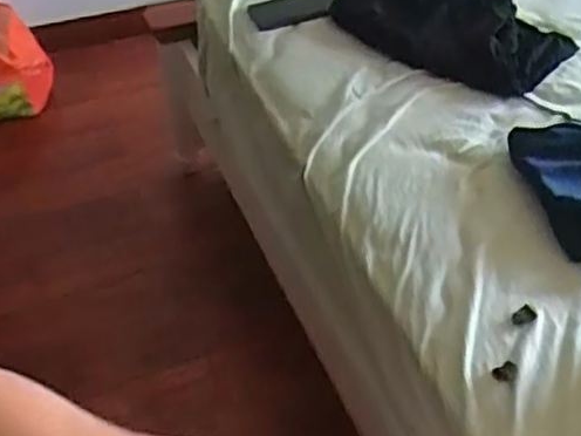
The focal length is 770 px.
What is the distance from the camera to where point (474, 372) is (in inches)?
34.18

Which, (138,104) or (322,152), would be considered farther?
(138,104)

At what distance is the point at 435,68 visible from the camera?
118.6 centimetres

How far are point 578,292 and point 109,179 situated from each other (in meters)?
1.047

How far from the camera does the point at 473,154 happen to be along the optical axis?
108.3 cm

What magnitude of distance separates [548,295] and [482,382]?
0.486ft

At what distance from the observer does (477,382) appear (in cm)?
86.0

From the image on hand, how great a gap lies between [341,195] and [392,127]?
13.9 centimetres

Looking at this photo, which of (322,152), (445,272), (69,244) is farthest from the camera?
(69,244)

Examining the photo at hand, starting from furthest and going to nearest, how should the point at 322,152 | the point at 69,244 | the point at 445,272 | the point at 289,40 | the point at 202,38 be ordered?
the point at 69,244, the point at 202,38, the point at 289,40, the point at 322,152, the point at 445,272

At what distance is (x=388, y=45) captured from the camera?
1205mm

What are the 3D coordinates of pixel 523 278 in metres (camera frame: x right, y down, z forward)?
(0.288, 0.075, 0.935)

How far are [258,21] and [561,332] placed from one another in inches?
28.31

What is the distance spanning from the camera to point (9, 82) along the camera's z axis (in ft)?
5.546

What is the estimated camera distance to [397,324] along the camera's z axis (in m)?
0.944

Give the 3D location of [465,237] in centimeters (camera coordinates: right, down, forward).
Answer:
(22.7, 2.5, 98.6)

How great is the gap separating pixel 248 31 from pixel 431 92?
32.5 cm

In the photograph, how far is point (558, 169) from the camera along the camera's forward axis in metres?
1.018

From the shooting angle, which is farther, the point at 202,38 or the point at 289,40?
the point at 202,38

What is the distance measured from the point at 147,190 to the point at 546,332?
96.7 centimetres

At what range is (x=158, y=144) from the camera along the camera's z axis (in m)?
1.623

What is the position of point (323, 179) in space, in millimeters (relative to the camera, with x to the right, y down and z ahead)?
(47, -53, 1078)

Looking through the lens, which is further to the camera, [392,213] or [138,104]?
[138,104]
